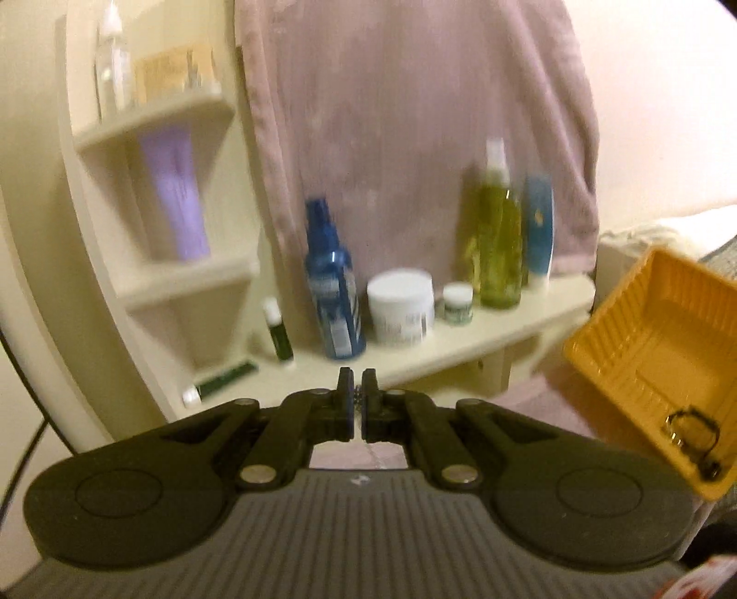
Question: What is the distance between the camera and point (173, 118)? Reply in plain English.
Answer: Relative to the camera, point (173, 118) sits at a depth of 195mm.

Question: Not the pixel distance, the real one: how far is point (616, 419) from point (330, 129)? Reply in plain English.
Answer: distance from point (616, 419) to point (330, 129) is roughly 425mm

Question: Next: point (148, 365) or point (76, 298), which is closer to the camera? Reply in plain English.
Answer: Weighing point (148, 365) against point (76, 298) for camera distance, the nearer is point (148, 365).

